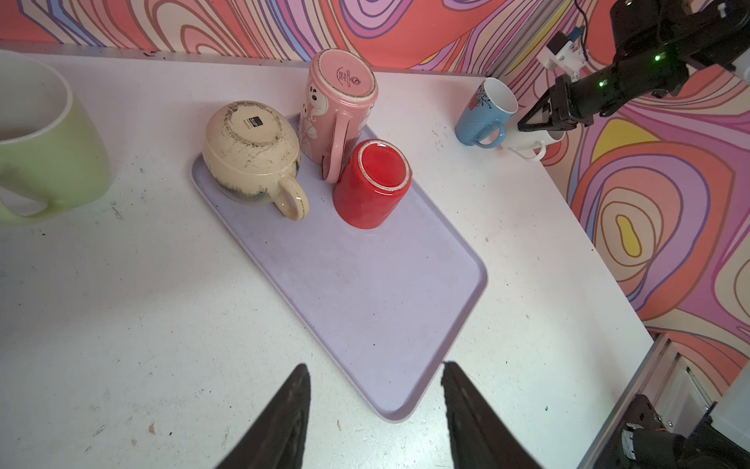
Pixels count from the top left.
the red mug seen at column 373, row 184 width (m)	0.079
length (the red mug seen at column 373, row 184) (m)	0.114
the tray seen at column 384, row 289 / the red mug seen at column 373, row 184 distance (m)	0.133
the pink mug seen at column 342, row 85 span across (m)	0.077
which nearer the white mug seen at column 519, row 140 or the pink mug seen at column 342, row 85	pink mug
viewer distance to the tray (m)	0.355
